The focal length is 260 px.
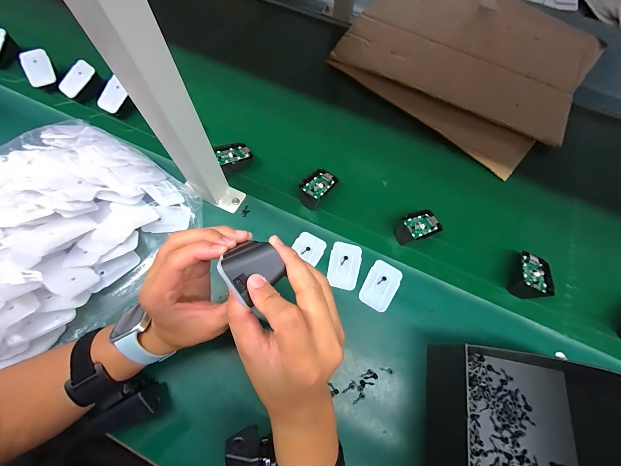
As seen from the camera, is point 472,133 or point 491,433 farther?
point 472,133

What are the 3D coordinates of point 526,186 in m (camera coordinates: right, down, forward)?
(0.379, -0.082, 0.462)

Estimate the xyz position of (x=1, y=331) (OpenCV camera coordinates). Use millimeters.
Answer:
(-366, 116, 312)

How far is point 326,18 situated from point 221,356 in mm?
752

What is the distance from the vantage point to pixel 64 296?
336 mm

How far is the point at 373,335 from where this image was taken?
354 mm

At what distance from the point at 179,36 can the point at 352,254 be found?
2.901 feet

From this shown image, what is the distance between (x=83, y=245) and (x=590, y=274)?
758 millimetres

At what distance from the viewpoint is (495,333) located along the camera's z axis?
34.5cm

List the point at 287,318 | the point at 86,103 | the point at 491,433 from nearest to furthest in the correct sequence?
the point at 287,318 < the point at 491,433 < the point at 86,103

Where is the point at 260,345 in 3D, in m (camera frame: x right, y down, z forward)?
(-0.039, 0.088, 0.206)

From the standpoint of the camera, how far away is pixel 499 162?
1.563ft

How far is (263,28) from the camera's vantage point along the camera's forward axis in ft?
2.562

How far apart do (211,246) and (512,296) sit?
0.427 meters

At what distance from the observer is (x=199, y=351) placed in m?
0.349

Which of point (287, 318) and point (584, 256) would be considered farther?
point (584, 256)

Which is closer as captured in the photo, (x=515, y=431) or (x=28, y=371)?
(x=28, y=371)

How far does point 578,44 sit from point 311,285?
0.859m

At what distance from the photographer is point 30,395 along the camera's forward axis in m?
0.265

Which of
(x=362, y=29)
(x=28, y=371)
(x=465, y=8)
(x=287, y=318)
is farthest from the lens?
(x=465, y=8)

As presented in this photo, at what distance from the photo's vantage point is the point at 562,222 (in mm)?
438

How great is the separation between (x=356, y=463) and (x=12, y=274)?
0.462 m

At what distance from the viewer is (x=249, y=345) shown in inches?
8.12
